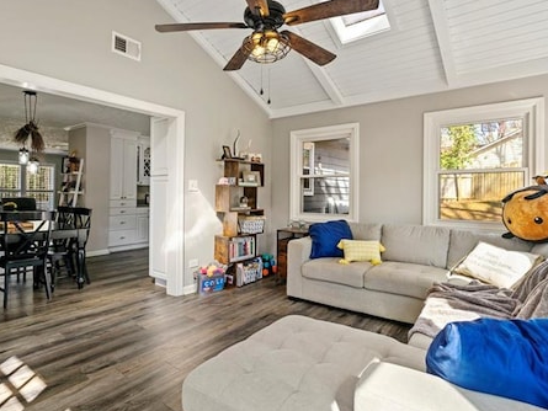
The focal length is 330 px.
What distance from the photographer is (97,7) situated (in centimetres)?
295

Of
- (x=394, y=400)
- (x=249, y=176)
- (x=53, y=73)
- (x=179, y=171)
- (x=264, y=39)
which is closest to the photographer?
(x=394, y=400)

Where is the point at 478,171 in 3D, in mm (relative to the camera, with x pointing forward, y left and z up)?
(3823, -2267, 389)

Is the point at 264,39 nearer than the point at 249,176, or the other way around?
the point at 264,39

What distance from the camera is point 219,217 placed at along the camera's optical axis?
439 centimetres

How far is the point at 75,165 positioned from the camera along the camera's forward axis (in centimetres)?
604

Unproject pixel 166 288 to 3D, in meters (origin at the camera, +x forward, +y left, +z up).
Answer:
(3.91, 1.30, -0.99)

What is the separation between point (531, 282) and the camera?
2.16 meters

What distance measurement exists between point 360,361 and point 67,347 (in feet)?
7.22

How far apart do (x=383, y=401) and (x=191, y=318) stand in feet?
8.11

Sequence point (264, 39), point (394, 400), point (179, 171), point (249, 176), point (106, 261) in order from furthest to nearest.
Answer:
point (106, 261) > point (249, 176) > point (179, 171) > point (264, 39) > point (394, 400)

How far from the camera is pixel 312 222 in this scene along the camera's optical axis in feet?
16.1

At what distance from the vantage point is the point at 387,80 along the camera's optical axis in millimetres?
4028

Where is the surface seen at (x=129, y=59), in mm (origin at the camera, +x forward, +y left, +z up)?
(3245, 1502, 1516)

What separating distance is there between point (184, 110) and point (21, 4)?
174 centimetres

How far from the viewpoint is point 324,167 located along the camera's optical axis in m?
4.90

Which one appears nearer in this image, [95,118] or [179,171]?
[179,171]

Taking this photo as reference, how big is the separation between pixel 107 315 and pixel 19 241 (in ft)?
4.49

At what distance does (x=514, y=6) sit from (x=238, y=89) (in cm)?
308

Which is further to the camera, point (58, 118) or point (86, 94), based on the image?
point (58, 118)

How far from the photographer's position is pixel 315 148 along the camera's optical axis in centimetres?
497

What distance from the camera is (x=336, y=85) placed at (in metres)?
4.28

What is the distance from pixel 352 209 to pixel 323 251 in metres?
0.96
